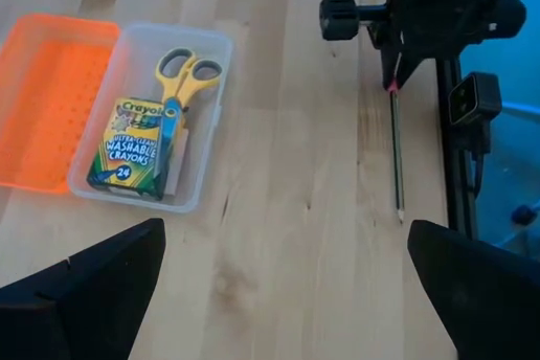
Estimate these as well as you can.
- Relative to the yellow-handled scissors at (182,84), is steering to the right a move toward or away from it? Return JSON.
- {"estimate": "away from"}
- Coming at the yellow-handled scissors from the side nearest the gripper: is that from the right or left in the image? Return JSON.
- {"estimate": "right"}
